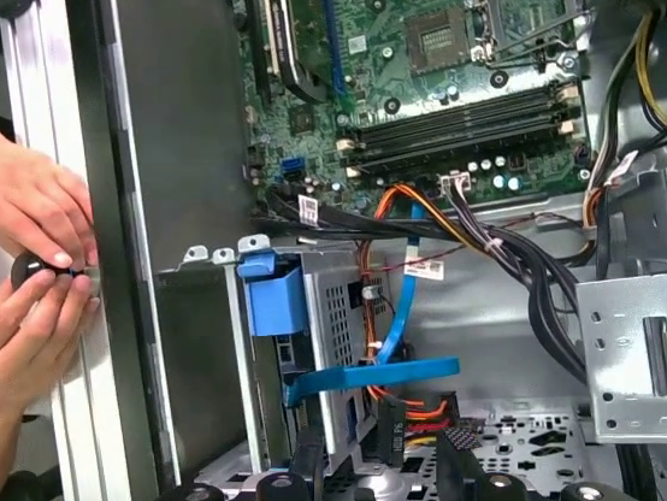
Q: Where along the depth axis is pixel (304,270), counting from the camera?
[A] 16 inches [B] 5 inches [C] 9 inches
A: [C] 9 inches
Q: how far between pixel (376,5) and pixel (304,270)
[A] 13 inches [B] 6 inches [C] 9 inches
A: [C] 9 inches
Q: How far away from the viewer does pixel (443,455) sit?
[A] 5 inches [B] 4 inches
A: [A] 5 inches
Q: Which of pixel (586,29) and pixel (613,205) is the camera farther from?
[A] pixel (613,205) [B] pixel (586,29)
A: [B] pixel (586,29)
Q: distance camera pixel (316,267)
[A] 5 inches [B] 2 inches [C] 10 inches
A: [C] 10 inches
Q: please estimate depth for pixel (293,149)
[A] 24 inches [B] 15 inches [C] 9 inches
A: [B] 15 inches
